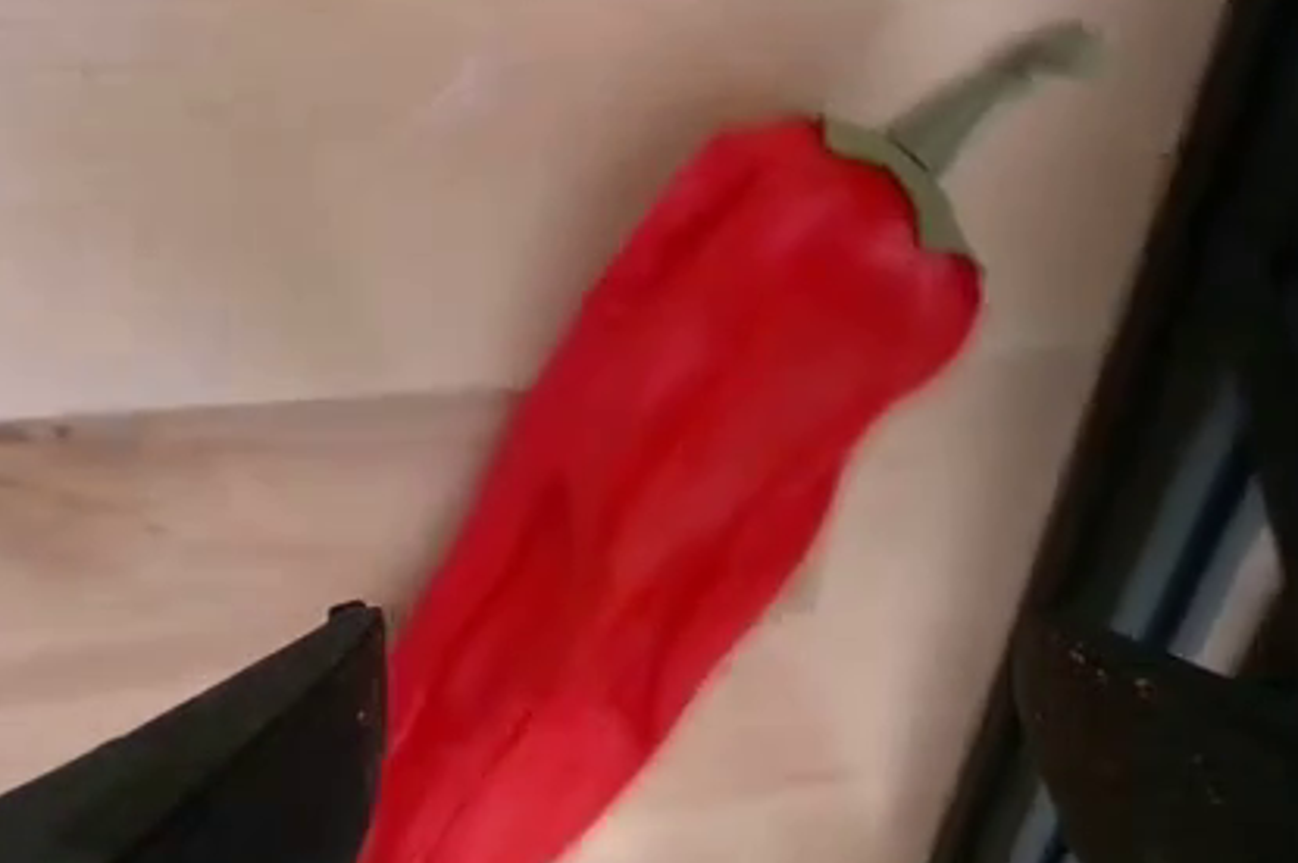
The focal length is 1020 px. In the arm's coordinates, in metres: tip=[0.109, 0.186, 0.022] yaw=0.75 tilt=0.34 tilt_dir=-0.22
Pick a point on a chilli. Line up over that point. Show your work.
Chilli: pixel (664, 498)
Going straight down, the gripper lands at: (699, 589)
Gap right in the picture ~ -0.004 m
Gap up in the picture ~ 0.013 m
Picture right, in the arm's axes = (cos(yaw), sin(yaw)) = (cos(0.75), sin(0.75)) = (0.732, 0.682)
Picture up, in the arm's axes = (-sin(yaw), cos(yaw)) = (-0.682, 0.732)
Move = gap right * picture right + gap up * picture up = -0.004 * (0.732, 0.682) + 0.013 * (-0.682, 0.732) = (-0.012, 0.007) m
New position = tip + move = (0.109, 0.186) + (-0.012, 0.007) = (0.097, 0.193) m
Distance to move = sqrt((-0.012)**2 + 0.007**2) = 0.014 m
Lined up to begin with (within 0.02 m)? 0.014 < 0.02, so yes
